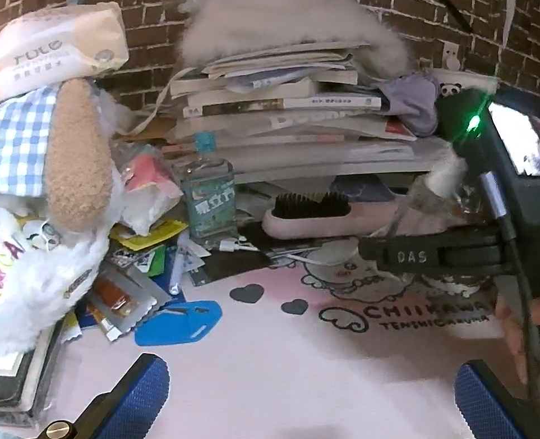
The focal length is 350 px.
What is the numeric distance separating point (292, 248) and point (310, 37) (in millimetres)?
328

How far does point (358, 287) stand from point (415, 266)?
0.119m

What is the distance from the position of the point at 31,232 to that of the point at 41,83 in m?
0.108

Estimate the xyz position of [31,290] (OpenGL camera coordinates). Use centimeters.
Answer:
(-14.5, -3.7, -16.8)

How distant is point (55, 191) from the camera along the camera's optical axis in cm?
18.8

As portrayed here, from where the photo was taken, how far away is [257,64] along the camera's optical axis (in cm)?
40.7

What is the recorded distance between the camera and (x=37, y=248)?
196 millimetres

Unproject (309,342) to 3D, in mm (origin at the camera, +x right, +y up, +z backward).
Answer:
(28, -89, -239)

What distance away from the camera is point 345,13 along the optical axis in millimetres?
480

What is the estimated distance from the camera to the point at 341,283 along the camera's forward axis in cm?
30.5

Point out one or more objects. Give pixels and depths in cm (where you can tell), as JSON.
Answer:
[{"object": "water bottle", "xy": [211, 199]}, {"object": "pink counter", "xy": [286, 384], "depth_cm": 20.5}, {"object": "plush dog", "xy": [23, 238], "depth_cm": 18.7}]

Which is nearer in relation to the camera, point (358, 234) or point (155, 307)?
point (155, 307)

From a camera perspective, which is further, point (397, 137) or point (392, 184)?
point (392, 184)

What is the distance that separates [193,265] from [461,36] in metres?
0.753

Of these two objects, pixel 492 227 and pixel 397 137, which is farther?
pixel 397 137

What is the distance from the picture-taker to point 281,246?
357 millimetres

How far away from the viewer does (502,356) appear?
0.699 ft

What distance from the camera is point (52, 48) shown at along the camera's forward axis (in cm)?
19.3
